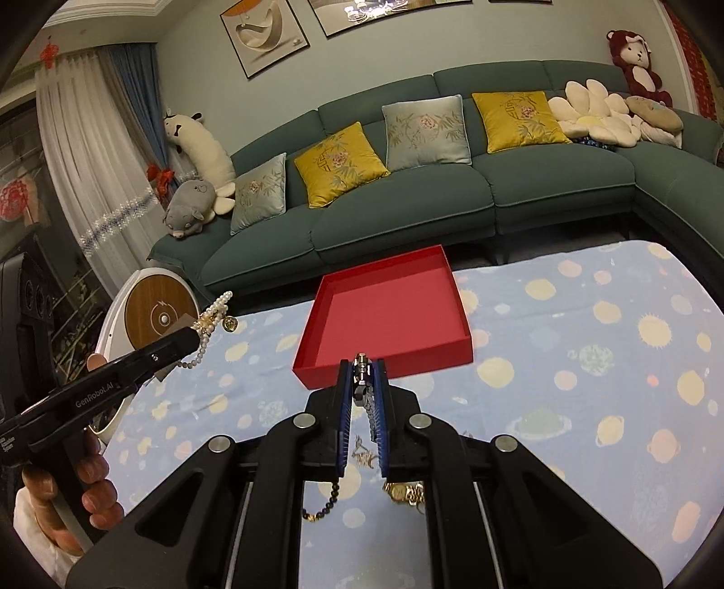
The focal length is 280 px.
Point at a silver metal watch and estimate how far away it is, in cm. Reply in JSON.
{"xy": [362, 381], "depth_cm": 11.7}
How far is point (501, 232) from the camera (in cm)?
95.8
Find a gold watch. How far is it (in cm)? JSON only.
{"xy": [403, 492], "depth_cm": 21.9}
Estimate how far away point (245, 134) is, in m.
1.596
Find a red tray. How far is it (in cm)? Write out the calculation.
Location: (389, 317)
Endpoints: (301, 339), (461, 302)
Span in pixels = √((461 - 301)² + (339 - 302)²) = 164 px
True span ≈ 25.7 cm
Distance from the camera = focal length · true span / span in pixels = 280 · 25.7 / 164 = 43.9 cm
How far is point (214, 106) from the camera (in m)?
1.483
